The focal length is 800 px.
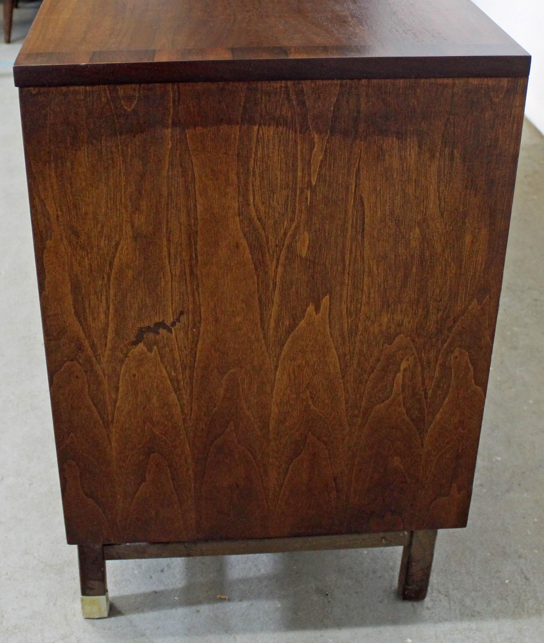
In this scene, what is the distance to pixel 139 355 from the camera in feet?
3.12

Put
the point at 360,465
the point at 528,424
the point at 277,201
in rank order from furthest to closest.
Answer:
the point at 528,424, the point at 360,465, the point at 277,201

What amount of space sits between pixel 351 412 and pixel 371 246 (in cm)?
23

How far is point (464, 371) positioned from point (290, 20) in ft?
1.57

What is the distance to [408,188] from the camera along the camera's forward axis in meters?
0.88

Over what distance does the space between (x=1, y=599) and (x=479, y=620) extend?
72cm

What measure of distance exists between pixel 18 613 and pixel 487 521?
2.56 ft

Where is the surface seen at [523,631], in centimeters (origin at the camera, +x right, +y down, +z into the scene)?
(37, 46, 118)

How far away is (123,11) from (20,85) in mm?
254

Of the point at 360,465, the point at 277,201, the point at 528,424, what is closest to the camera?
the point at 277,201

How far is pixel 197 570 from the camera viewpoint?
1.27 m

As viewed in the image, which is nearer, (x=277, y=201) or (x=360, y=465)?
(x=277, y=201)

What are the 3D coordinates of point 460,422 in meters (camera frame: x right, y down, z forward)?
(0.24, 0.13, 1.03)

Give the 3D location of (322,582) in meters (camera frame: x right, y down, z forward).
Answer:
(0.08, 0.41, 1.25)

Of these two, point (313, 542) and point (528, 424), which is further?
point (528, 424)

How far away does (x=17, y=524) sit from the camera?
1.35 meters

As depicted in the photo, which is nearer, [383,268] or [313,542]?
[383,268]

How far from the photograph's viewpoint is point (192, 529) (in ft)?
3.58

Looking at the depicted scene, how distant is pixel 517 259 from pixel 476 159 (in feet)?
4.53

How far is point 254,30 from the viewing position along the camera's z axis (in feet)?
3.00

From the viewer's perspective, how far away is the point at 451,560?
1.30 metres

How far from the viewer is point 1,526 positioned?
1.34m

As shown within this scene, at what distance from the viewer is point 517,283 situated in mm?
2068
